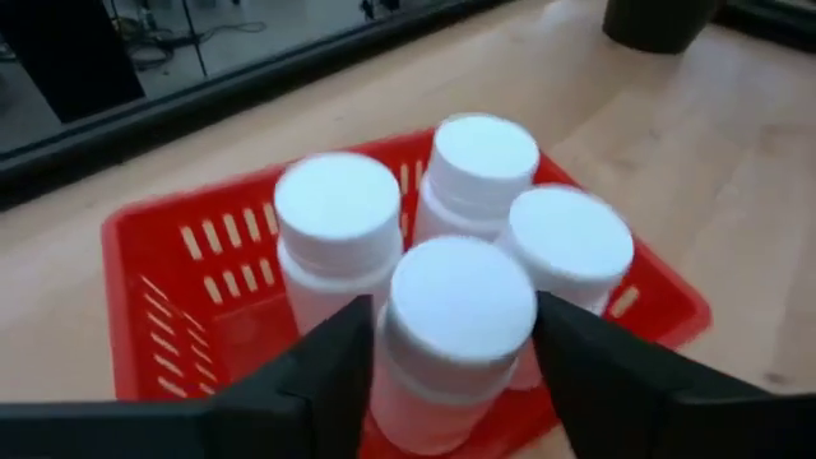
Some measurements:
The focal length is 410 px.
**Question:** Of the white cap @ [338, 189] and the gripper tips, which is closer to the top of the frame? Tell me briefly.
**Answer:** The white cap @ [338, 189] is closer to the top edge than the gripper tips.

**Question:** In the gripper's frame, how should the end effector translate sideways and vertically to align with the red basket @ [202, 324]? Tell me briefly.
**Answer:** Go 91 mm left and 31 mm down.

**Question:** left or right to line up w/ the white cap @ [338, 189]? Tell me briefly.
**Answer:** From what I can see, left.

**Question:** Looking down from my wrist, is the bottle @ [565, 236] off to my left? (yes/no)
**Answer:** No

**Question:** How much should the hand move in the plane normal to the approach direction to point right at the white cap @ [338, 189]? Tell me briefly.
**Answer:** Move the gripper 31 mm left and 28 mm up.

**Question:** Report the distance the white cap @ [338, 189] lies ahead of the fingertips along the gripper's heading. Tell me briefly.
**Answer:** About 16 mm.

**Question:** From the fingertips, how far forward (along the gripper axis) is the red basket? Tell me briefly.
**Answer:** The red basket: 40 mm.

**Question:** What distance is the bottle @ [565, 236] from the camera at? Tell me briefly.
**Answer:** Depth: 108 mm.

